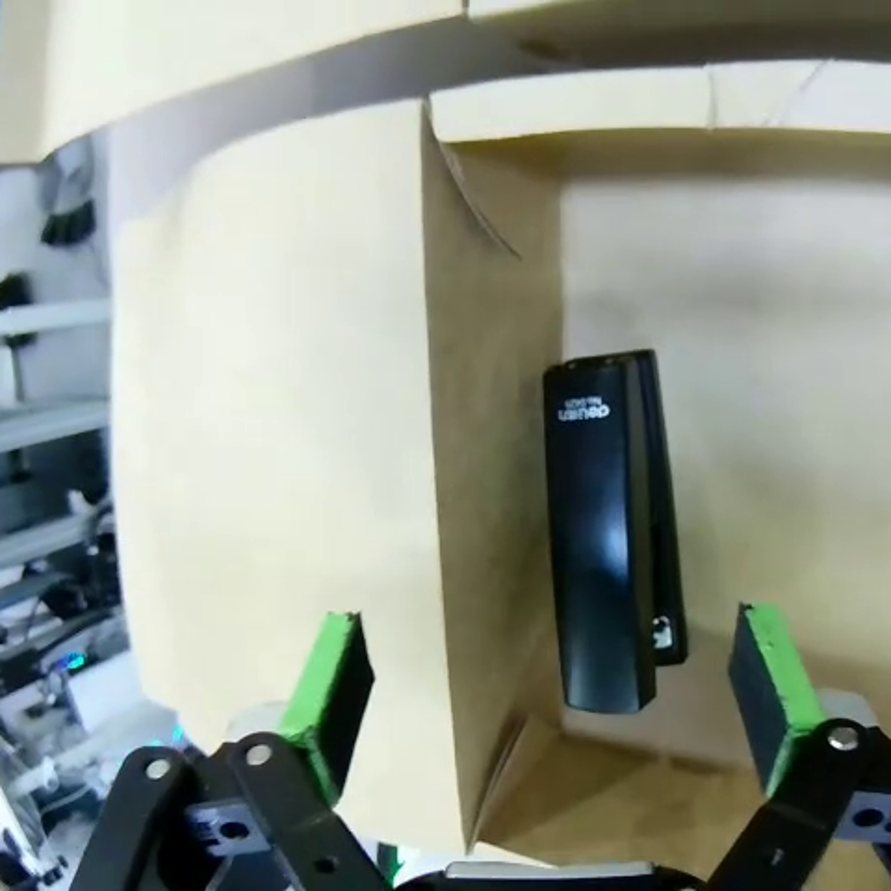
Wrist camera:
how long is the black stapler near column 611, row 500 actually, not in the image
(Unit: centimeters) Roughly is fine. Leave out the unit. 11
